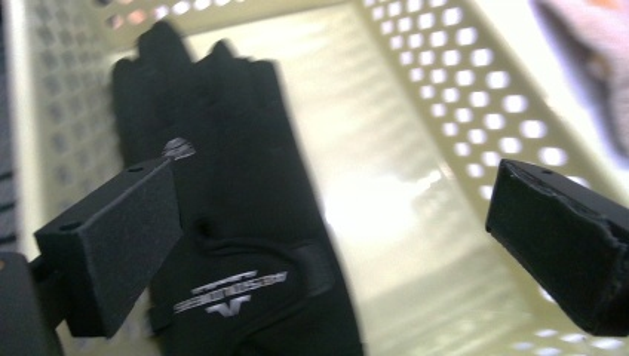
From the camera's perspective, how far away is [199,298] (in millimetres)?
145

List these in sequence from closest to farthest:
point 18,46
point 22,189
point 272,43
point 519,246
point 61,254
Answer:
point 61,254 < point 519,246 < point 22,189 < point 18,46 < point 272,43

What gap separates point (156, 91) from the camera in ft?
0.621

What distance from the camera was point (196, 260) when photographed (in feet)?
0.490

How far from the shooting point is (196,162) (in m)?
0.169

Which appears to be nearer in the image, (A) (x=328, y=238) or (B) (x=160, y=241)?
(B) (x=160, y=241)

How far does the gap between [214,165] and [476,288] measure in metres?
0.164

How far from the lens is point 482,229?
20.0cm

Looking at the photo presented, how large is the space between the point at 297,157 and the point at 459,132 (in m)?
0.100

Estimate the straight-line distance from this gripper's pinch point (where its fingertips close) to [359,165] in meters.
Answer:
0.099

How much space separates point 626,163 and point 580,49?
108 mm

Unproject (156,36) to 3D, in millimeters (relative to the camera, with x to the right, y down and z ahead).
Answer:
(-106, -95, 214)

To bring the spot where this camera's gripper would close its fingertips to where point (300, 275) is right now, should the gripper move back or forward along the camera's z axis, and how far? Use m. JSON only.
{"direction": "forward", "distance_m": 0.040}

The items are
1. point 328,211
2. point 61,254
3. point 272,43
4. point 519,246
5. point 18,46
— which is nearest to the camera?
point 61,254

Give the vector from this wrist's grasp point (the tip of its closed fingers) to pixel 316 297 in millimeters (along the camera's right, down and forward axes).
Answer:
(-9, 54, 40)

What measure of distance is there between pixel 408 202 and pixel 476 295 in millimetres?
65

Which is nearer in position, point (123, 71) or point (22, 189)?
point (22, 189)

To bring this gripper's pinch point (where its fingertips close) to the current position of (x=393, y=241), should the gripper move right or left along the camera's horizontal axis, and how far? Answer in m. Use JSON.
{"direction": "right", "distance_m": 0.037}

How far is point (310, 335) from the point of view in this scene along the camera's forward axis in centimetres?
14.7

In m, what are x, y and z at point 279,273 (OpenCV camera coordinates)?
(-0.016, 0.044, 0.149)

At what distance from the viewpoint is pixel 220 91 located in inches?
7.51

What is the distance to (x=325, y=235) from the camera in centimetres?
16.6

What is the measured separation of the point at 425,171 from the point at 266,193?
108 mm

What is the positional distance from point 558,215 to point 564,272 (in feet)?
0.037

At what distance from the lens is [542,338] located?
0.173 metres

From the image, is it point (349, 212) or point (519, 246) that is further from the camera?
point (349, 212)

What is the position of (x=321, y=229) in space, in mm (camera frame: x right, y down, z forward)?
(3, 26, 166)
